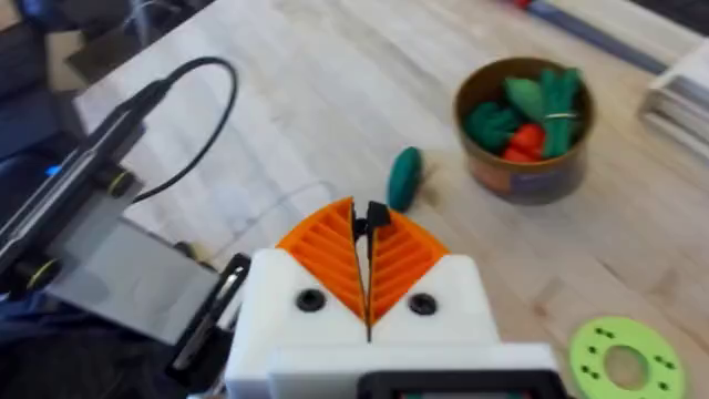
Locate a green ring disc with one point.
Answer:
(620, 354)

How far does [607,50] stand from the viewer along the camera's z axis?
1.747 feet

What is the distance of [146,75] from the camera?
0.745 m

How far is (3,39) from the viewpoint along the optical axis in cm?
85.1

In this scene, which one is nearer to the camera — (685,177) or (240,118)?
(685,177)

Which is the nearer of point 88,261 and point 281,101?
point 88,261

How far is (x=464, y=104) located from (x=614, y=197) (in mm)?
194

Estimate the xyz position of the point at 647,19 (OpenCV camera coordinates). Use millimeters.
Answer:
(386, -233, 541)

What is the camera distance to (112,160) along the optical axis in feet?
0.779

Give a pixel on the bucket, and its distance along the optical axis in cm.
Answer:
(521, 182), 42.2 cm

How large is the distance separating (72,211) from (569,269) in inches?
17.21

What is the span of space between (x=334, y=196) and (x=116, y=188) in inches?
12.49

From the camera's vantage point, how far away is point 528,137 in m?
0.433

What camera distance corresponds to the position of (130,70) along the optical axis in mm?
766

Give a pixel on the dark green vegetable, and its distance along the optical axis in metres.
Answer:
[404, 176], 0.489 metres

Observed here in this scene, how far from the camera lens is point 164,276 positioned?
0.275m

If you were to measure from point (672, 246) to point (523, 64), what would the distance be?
0.242m

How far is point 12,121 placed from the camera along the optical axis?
0.784m

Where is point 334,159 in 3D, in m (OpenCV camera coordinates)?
(-0.035, -0.048, 0.562)

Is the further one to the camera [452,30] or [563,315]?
[452,30]
